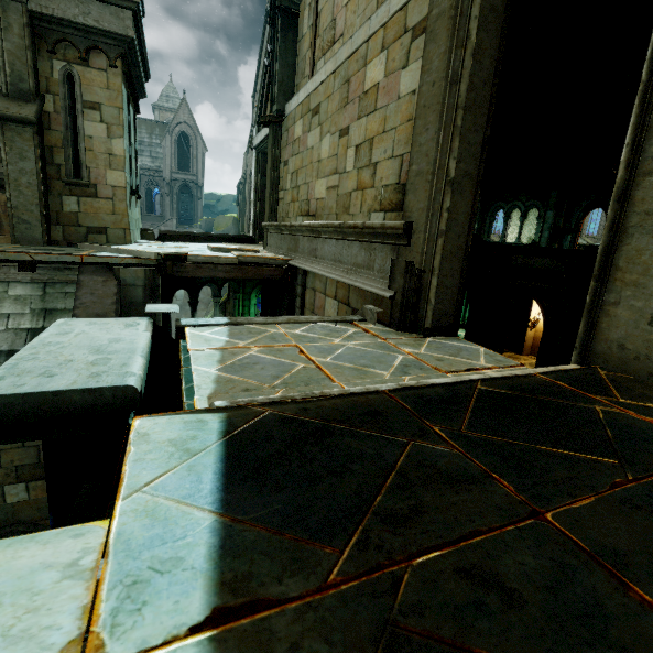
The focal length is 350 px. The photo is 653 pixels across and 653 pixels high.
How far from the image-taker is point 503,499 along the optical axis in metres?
1.08

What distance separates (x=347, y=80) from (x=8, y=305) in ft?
23.6

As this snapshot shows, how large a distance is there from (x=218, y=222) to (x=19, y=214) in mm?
36910

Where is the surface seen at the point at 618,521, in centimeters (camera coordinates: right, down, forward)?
(84, 56, 103)

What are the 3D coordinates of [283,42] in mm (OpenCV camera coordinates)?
(-1204, -7993, 9655)

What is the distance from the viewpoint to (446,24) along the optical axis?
362cm

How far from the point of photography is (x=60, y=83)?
279 inches

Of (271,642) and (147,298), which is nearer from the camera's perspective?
(271,642)

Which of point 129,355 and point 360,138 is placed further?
point 360,138

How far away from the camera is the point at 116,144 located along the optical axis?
7.74m

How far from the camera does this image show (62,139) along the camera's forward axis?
290 inches

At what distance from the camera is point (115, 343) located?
3.02 meters

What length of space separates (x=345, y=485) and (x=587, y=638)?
0.60 m

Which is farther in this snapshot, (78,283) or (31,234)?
(31,234)

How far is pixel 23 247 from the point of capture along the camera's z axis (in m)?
6.79

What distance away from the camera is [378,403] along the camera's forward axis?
1632 millimetres

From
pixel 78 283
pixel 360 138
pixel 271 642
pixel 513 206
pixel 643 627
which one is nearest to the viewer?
pixel 271 642

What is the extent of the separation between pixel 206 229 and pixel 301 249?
38.2m

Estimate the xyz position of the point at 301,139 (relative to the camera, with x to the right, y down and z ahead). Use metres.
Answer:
(-0.64, -4.76, 8.79)

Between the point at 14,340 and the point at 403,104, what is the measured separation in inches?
281

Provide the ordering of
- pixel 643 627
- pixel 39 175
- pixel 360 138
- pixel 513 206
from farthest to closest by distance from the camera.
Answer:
pixel 513 206 → pixel 39 175 → pixel 360 138 → pixel 643 627

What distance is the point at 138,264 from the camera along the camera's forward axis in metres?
6.88

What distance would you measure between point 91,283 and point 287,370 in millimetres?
5539
